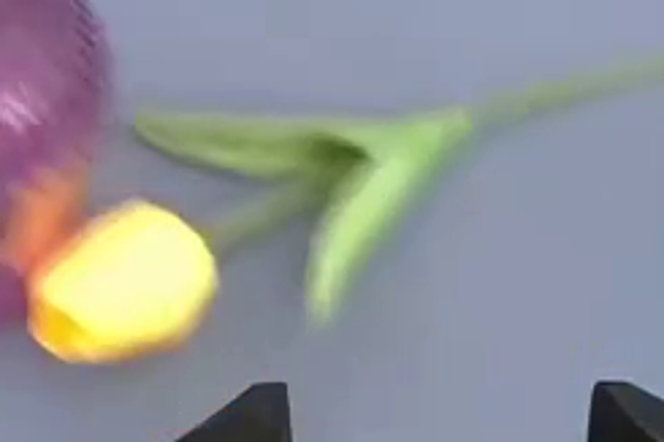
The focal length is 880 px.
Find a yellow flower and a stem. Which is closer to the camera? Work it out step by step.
Yellow flower: at (120, 294), depth ≈ 21.4 cm
Stem: at (559, 93), depth ≈ 34.6 cm
Comparison: 21.4 < 34.6
Closer: yellow flower
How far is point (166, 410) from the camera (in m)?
0.25
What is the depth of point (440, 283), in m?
0.30
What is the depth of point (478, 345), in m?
0.30
